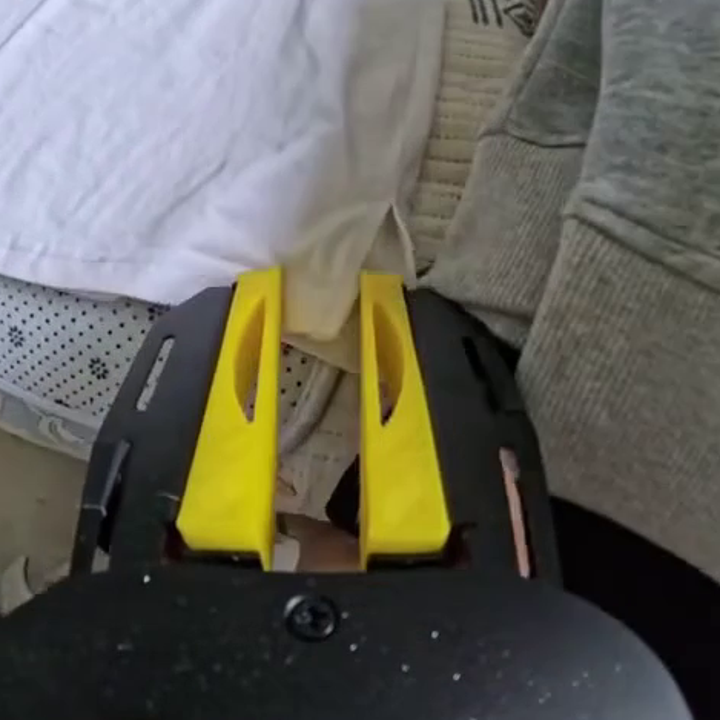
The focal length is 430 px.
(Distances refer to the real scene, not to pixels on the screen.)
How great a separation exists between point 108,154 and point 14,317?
109 millimetres

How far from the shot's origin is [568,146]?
0.14 metres

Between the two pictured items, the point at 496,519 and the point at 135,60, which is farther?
the point at 135,60

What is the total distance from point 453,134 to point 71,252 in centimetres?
23.0

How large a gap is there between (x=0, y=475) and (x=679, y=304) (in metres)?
1.06

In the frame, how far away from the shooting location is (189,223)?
0.19 metres

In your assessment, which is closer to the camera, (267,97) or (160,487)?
(160,487)

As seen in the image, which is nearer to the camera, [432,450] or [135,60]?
[432,450]

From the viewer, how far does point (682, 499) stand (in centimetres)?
9.9

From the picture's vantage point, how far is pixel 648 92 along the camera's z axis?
0.09 metres

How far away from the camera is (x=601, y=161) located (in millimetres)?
102

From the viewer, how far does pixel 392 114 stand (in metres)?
0.21

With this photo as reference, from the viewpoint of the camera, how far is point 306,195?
19.6cm

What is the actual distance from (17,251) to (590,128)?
0.29 m

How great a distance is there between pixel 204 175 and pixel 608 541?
0.23 m

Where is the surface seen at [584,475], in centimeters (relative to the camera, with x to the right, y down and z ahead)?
(6.3, 3.4, 11.2)

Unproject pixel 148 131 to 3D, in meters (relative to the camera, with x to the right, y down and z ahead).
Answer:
(-0.120, -0.127, 0.203)

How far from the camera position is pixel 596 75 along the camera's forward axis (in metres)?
0.14

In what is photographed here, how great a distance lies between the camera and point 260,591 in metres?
0.05

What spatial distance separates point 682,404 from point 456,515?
0.246 ft

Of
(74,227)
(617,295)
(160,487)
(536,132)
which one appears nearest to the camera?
(160,487)

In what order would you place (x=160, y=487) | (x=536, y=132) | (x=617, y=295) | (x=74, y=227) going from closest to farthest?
1. (x=160, y=487)
2. (x=617, y=295)
3. (x=536, y=132)
4. (x=74, y=227)

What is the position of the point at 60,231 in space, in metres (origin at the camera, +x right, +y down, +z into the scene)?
(-0.159, -0.063, 0.188)
